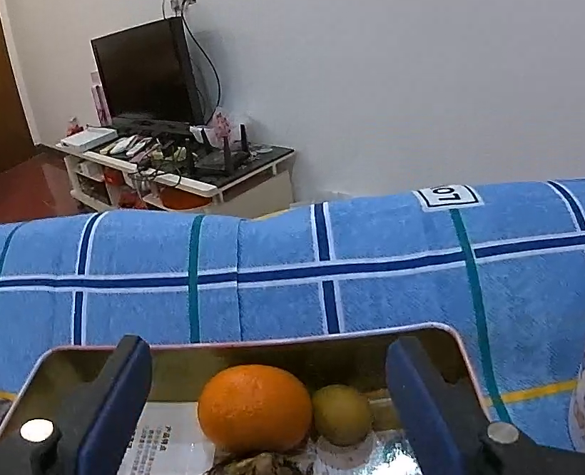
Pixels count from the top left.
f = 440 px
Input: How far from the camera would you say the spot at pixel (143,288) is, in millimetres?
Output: Around 247 mm.
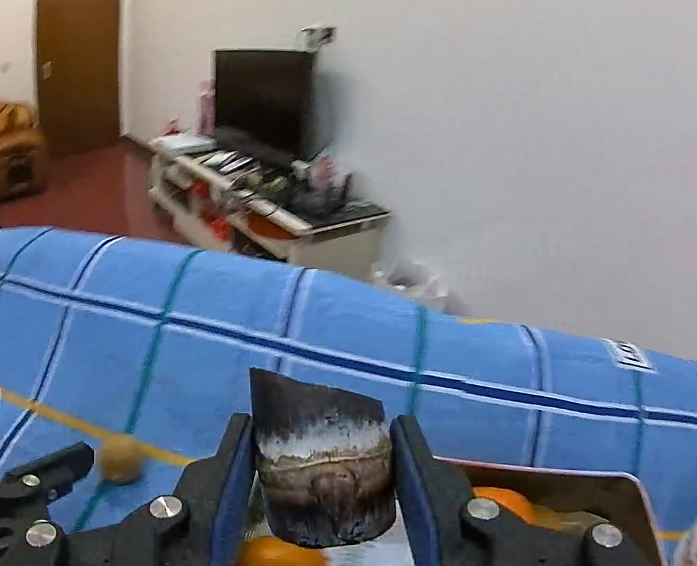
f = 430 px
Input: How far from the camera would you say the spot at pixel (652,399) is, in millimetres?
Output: Around 222 mm.
